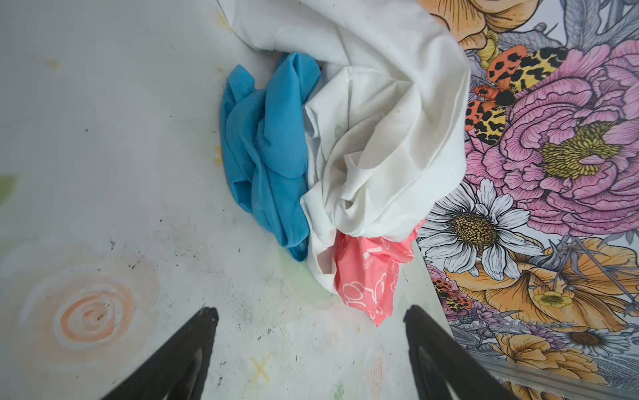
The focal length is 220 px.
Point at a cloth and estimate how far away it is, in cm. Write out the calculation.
Location: (267, 152)
Endpoints: (222, 151), (307, 157)
Size in pixels = sqrt((307 - 222)^2 + (157 - 151)^2) = 85 px
Actual size: about 7.7 cm
Depth = focal length * actual size / size in pixels = 220 * 7.7 / 85 = 19.9 cm
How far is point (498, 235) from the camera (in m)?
0.52
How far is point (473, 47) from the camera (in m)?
0.37
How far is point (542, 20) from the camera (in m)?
0.32
